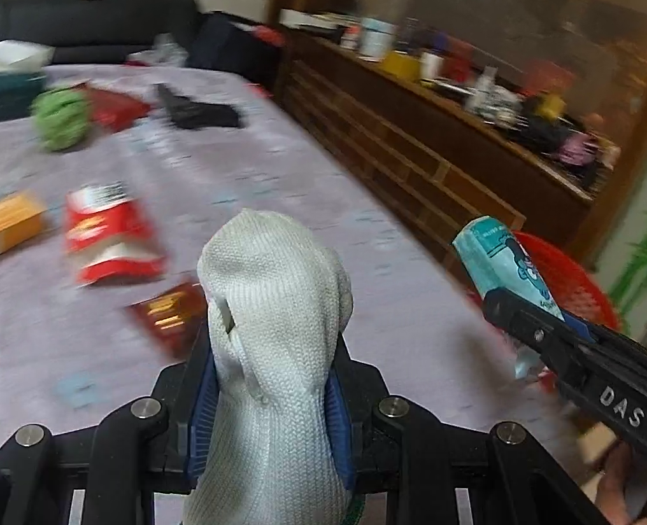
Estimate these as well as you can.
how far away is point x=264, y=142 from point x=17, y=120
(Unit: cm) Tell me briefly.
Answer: It comes to 35.3 cm.
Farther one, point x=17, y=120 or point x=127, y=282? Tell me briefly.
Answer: The farther one is point x=17, y=120.
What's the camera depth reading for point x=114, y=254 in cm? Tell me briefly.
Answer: About 25.4 cm.
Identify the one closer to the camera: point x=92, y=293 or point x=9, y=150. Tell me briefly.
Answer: Point x=92, y=293, I think.
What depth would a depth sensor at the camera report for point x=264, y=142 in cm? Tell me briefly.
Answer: 51.8 cm.
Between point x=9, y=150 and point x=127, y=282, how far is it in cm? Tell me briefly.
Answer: ~26.4 cm
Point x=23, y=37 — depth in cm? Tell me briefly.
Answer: 92.7 cm or so.
